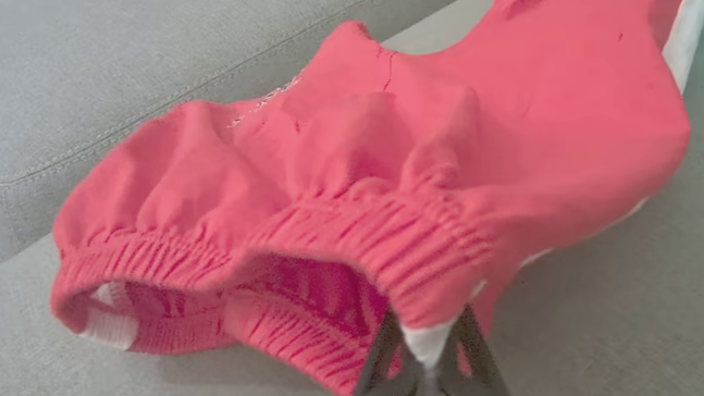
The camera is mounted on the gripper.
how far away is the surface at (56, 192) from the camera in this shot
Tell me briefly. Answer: The depth of the surface at (56, 192) is 459 mm.
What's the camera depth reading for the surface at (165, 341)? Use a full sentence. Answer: Measured from the camera, the surface at (165, 341) is 211 mm away.
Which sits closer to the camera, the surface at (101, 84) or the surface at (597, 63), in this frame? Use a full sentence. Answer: Out of the surface at (101, 84) and the surface at (597, 63), closest to the camera is the surface at (597, 63).
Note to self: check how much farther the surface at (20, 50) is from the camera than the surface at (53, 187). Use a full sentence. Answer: The depth offset of the surface at (20, 50) relative to the surface at (53, 187) is 114 mm.
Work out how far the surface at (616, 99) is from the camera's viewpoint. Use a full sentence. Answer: Measured from the camera, the surface at (616, 99) is 197 mm away.
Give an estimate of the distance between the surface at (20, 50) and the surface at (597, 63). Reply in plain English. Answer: Straight-line distance, the surface at (20, 50) to the surface at (597, 63): 558 mm.
